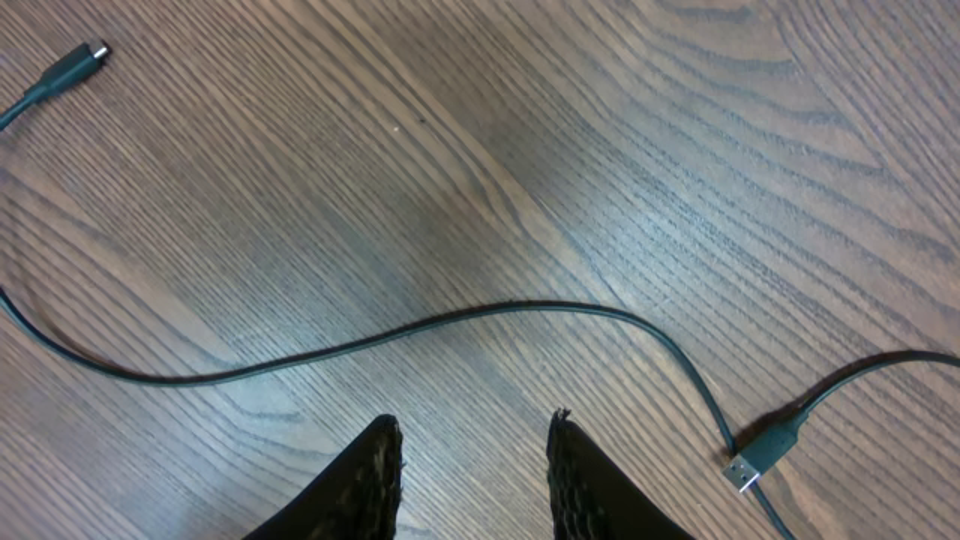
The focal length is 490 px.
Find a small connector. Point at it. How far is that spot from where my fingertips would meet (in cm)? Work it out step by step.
Where the fingertips would meet: pixel (476, 444), depth ≈ 9.5 cm
Small connector: pixel (774, 441), depth ≈ 23.3 cm
Forward = object depth - fingertip depth = 23.3 - 9.5 = 13.8 cm
Right of the fingertips ≈ 14.2 cm
Down from the fingertips ≈ 4.8 cm
Total distance = √(forward² + right² + down²) = √(13.8² + 14.2² + 4.8²) = 20.4 cm
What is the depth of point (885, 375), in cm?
23.5
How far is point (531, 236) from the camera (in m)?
0.23
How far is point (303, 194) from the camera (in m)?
0.23
